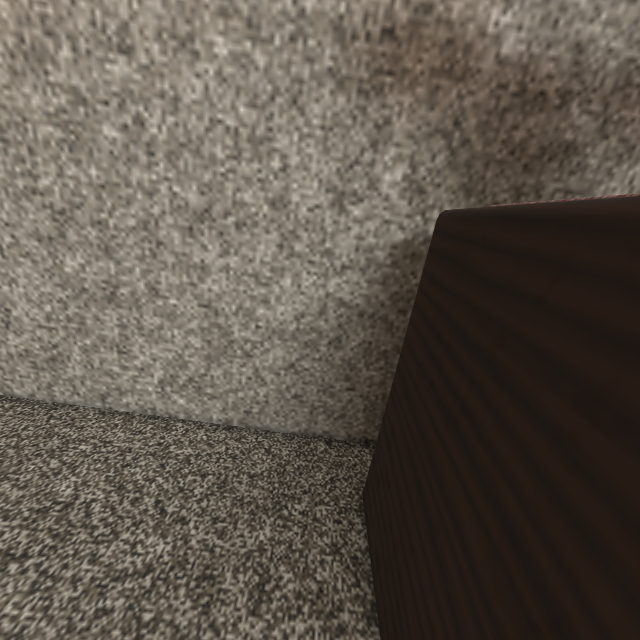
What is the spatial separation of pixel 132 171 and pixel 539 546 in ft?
3.284

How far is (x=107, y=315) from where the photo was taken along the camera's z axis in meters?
0.858

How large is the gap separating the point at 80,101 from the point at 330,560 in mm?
1234

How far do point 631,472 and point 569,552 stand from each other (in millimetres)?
81

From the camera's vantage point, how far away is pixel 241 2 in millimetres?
602

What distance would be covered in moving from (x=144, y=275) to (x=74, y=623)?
74.3cm

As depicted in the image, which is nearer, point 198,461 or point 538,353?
point 538,353

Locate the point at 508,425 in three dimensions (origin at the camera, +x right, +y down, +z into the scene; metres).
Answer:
(0.188, 0.105, 0.279)

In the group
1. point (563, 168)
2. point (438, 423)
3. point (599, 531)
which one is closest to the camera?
point (599, 531)

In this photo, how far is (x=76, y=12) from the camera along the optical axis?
2.015ft

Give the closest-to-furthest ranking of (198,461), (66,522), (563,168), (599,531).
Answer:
(599,531) < (66,522) < (563,168) < (198,461)

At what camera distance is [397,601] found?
47.0 cm

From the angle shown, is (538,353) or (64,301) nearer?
(538,353)

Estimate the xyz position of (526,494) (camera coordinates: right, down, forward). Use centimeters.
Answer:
(18.2, 15.4, 24.6)

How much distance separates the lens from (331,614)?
555mm

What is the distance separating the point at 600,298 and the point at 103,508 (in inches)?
39.02

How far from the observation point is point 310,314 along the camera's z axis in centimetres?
84.1

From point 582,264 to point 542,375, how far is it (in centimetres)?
9.8

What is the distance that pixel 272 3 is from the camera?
0.601 metres

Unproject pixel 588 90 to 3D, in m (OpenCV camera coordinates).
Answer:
(0.614, -0.525, 0.639)

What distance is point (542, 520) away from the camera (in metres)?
0.228

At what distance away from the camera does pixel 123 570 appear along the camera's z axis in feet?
1.880

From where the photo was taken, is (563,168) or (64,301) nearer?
(563,168)
